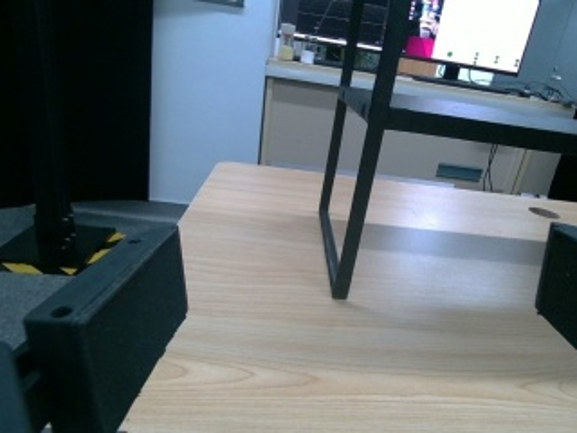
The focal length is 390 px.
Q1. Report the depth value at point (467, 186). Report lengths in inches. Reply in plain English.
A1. In camera coordinates, point (467, 186) has a depth of 71.2 in.

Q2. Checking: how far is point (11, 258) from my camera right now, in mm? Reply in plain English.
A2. The depth of point (11, 258) is 1438 mm.

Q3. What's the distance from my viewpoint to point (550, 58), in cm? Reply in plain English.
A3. Relative to the camera, point (550, 58) sits at a depth of 355.7 cm.

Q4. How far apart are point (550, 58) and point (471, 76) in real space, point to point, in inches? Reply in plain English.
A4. The straight-line distance between point (550, 58) and point (471, 76) is 83.8 in.

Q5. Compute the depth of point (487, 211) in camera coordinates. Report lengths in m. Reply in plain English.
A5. Point (487, 211) is at a depth of 0.627 m.

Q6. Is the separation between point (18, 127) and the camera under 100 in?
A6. Yes.

